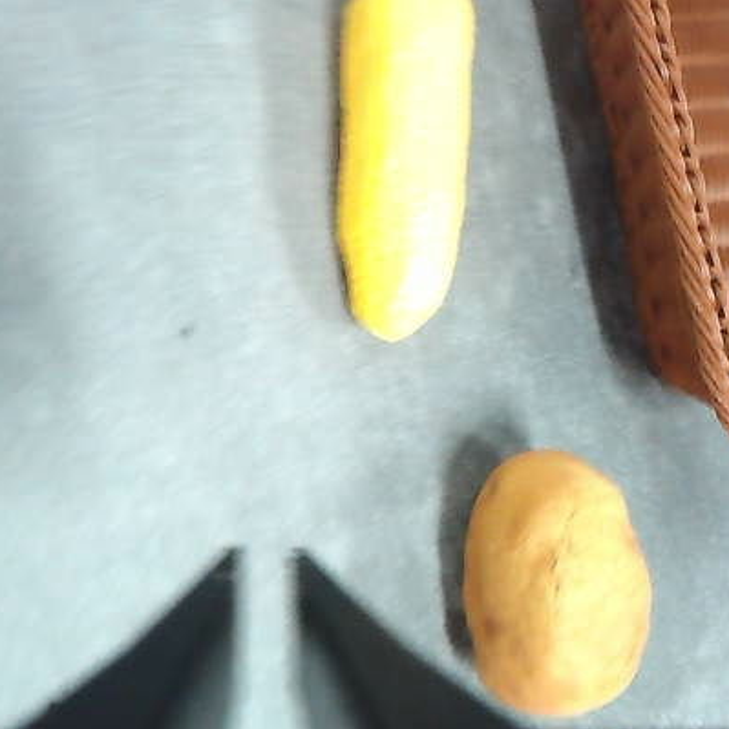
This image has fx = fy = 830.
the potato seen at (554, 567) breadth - 2.4 inches.
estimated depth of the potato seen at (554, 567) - 10.7 inches.
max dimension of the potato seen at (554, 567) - 3.5 inches.
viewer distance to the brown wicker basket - 15.4 inches.
